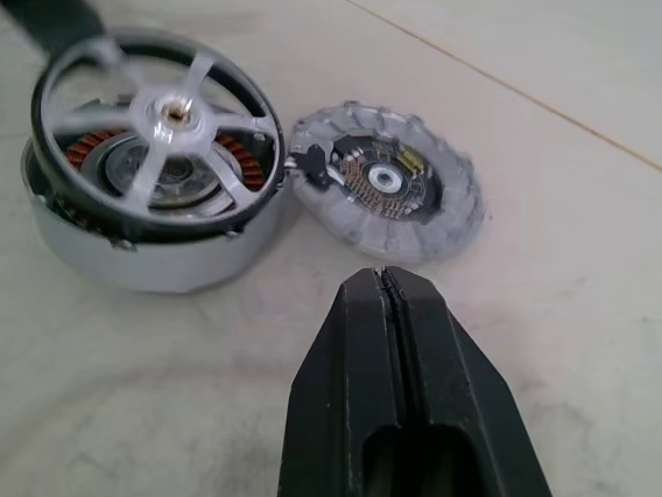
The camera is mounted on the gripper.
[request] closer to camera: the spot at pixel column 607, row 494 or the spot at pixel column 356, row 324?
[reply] the spot at pixel column 356, row 324
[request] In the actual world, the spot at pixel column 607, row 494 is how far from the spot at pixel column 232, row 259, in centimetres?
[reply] roughly 14.8 centimetres
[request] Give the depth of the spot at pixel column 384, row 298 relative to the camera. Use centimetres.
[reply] roughly 7.8 centimetres
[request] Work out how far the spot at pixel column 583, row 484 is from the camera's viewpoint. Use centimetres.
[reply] roughly 14.6 centimetres
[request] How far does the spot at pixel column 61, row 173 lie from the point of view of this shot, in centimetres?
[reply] roughly 14.0 centimetres
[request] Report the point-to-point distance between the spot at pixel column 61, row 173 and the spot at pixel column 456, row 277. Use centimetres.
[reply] roughly 15.3 centimetres
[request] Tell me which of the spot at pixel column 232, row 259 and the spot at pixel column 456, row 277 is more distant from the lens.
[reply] the spot at pixel column 456, row 277
